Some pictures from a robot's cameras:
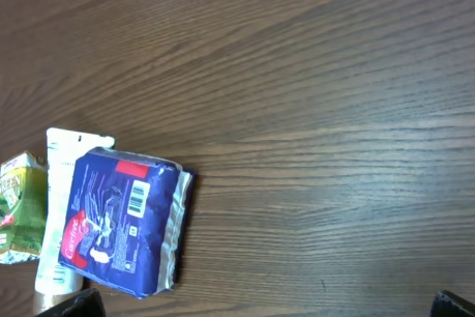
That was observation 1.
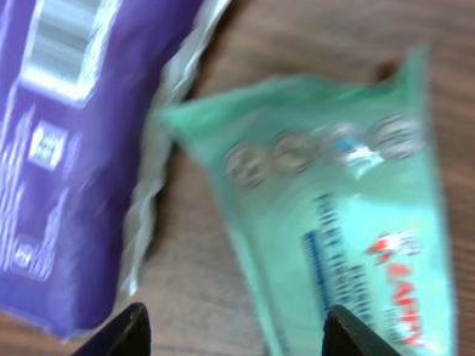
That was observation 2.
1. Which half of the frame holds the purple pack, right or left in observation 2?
left
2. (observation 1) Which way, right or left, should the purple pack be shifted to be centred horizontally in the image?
right
